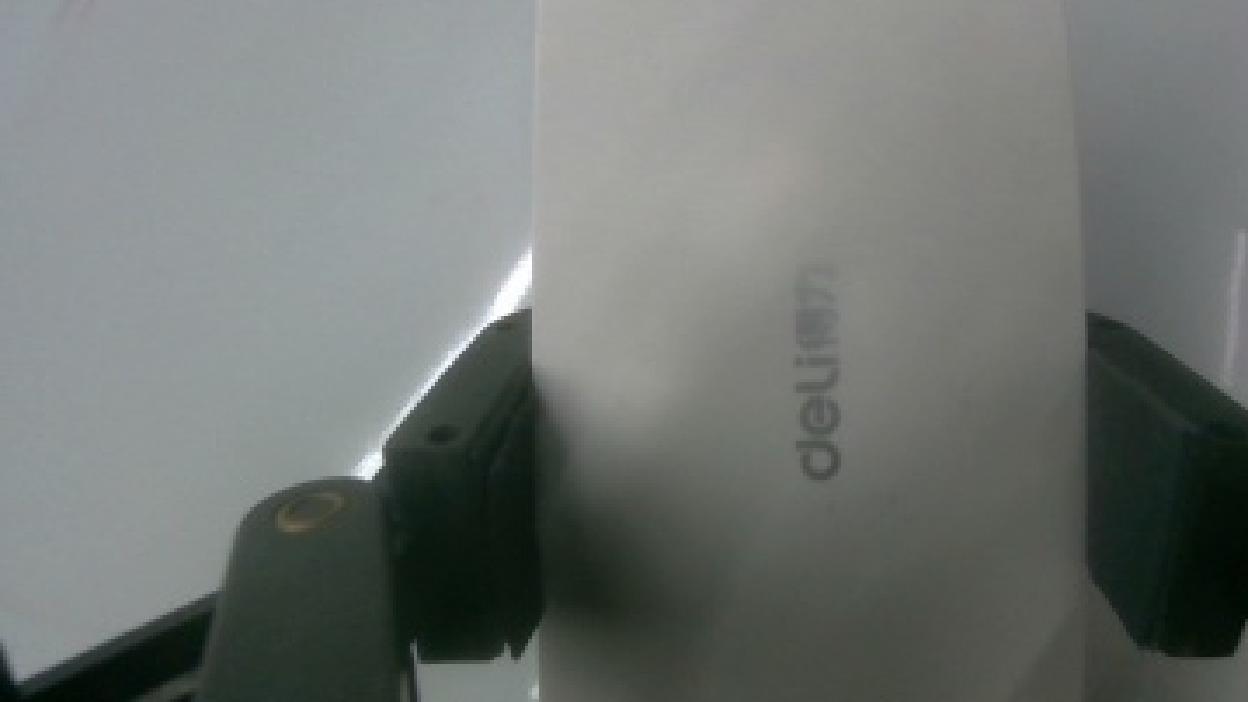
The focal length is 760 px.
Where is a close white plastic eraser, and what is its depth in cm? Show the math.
Location: (811, 317)
Opposite edges: (537, 309), (1079, 309)
Size in the image = 1079 - 537 = 542 px
Physical size: about 6.2 cm
Distance = focal length * physical size / size in the image = 760 * 6.2 / 542 = 8.7 cm
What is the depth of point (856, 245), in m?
0.085
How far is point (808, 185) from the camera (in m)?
0.086
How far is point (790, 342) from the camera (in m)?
0.084
